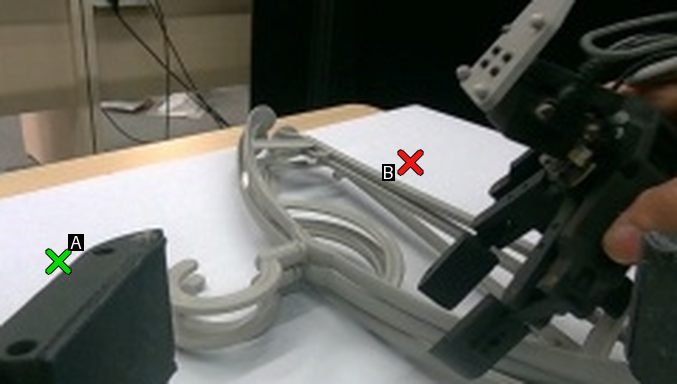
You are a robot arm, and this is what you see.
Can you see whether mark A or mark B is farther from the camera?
Mark B is more distant.

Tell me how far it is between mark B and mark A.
Looks like 32.5 cm.

